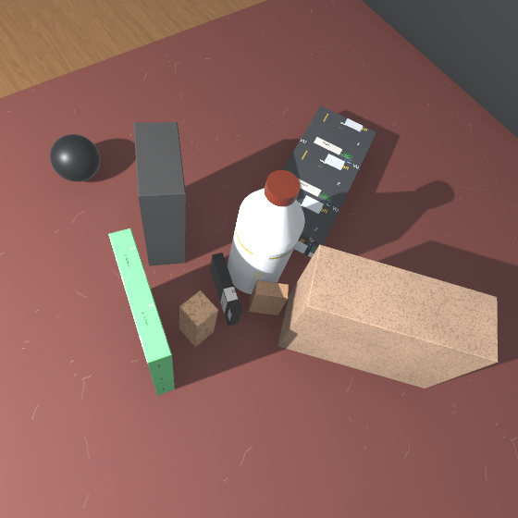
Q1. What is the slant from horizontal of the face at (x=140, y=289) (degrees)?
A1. 0°.

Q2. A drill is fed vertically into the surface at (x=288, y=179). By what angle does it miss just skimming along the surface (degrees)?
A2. 90°.

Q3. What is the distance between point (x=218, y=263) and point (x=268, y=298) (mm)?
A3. 69 mm.

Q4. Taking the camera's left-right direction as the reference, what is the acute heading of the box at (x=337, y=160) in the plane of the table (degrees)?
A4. 64°.

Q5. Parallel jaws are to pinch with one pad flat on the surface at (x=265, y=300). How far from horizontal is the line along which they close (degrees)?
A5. 0°.

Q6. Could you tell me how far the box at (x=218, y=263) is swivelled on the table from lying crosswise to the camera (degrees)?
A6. 71°.

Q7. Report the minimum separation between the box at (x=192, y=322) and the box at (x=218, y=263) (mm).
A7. 18 mm.

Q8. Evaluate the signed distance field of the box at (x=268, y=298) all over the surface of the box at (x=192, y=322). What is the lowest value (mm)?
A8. 48 mm.

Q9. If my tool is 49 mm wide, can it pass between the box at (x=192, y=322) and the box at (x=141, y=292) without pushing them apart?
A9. Nope.

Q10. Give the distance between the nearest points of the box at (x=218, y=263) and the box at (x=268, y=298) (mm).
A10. 16 mm.

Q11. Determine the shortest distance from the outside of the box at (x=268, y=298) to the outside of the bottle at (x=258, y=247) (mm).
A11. 6 mm.

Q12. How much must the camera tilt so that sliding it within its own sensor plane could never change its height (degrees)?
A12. 28°.

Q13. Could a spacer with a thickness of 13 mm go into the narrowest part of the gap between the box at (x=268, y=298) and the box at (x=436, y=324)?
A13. Nope.

